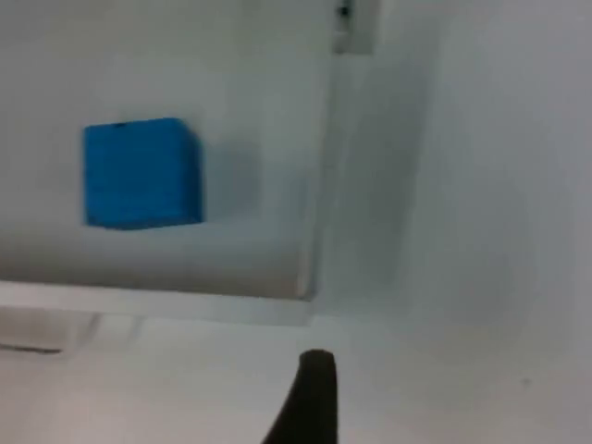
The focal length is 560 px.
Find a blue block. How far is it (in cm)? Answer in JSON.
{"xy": [142, 168], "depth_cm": 28.2}
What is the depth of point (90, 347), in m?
0.34
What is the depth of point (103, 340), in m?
0.34
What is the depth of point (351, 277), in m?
0.33
